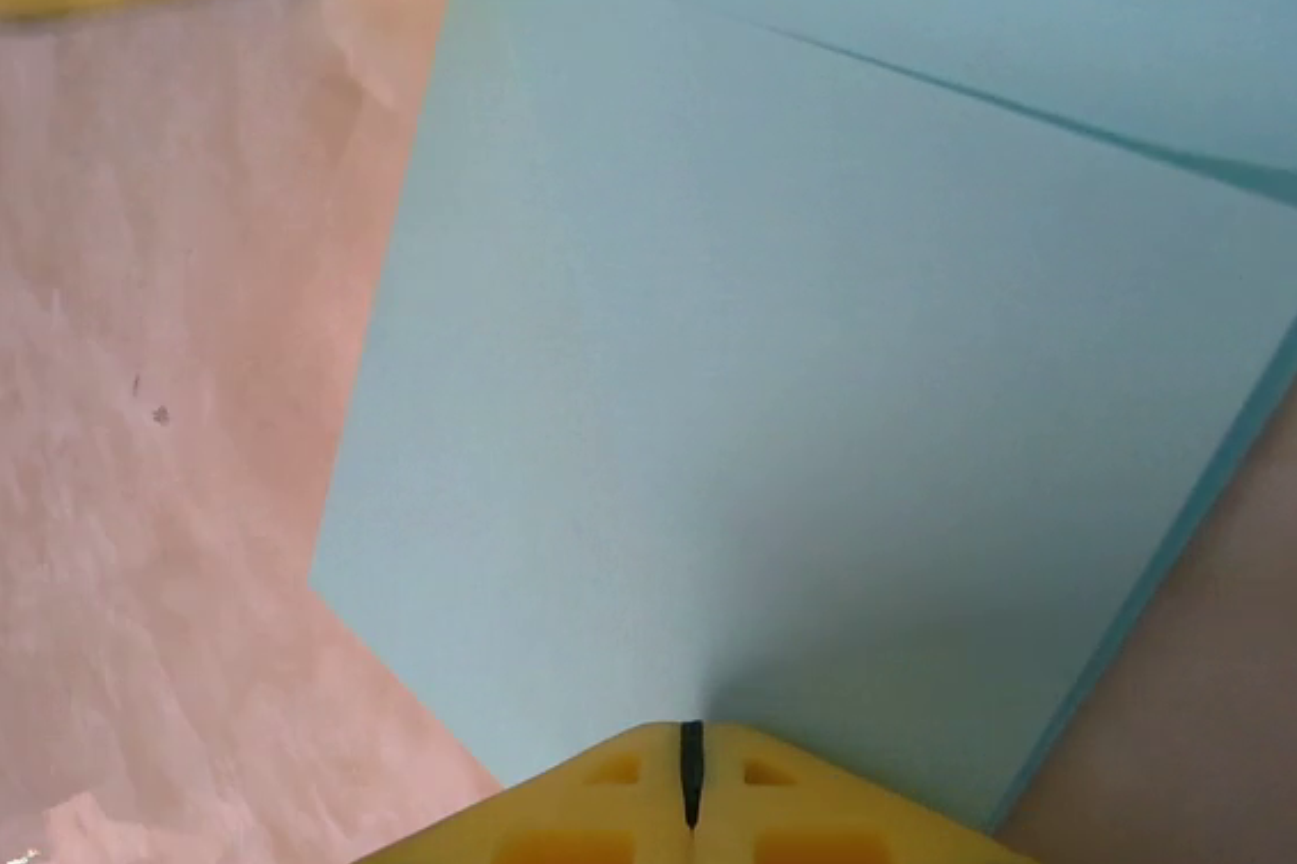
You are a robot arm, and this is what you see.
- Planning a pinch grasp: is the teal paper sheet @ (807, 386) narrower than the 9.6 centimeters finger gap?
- Yep.
